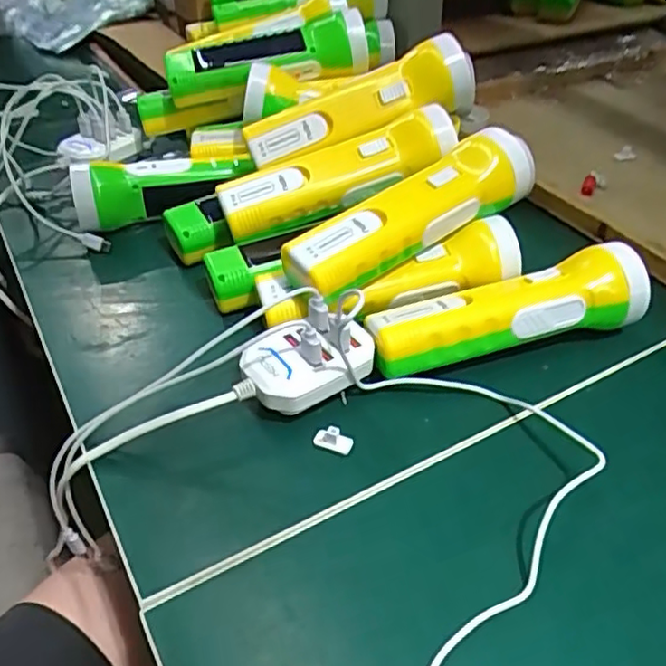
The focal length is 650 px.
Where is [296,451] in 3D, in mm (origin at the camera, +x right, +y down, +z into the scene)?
(-20, 63, 346)

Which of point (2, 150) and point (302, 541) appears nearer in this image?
point (302, 541)

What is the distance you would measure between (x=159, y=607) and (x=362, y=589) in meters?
0.089

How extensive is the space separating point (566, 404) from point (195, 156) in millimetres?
351

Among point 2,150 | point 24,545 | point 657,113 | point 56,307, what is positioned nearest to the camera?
point 56,307

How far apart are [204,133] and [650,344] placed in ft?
1.255

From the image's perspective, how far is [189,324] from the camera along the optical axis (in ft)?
1.389

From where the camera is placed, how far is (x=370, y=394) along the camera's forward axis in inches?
14.80

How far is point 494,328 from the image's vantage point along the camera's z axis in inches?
14.65

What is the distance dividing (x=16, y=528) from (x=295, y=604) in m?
1.037

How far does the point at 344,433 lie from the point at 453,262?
5.34 inches

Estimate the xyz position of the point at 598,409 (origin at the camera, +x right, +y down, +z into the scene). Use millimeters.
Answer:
(149, 43, 363)

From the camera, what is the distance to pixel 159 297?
1.478ft

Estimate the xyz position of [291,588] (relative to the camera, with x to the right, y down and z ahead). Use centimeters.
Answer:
(-1.8, 11.3, 28.5)

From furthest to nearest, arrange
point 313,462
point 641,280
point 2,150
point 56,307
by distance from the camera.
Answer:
point 2,150 > point 56,307 > point 641,280 > point 313,462

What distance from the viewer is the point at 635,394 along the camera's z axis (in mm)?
375

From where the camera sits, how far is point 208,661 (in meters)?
0.264

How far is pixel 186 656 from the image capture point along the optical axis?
0.873 ft

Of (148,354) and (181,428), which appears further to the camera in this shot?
(148,354)

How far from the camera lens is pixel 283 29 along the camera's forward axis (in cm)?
56.5

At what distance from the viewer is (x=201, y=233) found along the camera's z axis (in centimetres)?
46.8

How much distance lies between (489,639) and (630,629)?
60 mm

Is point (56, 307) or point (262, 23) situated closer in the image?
point (56, 307)
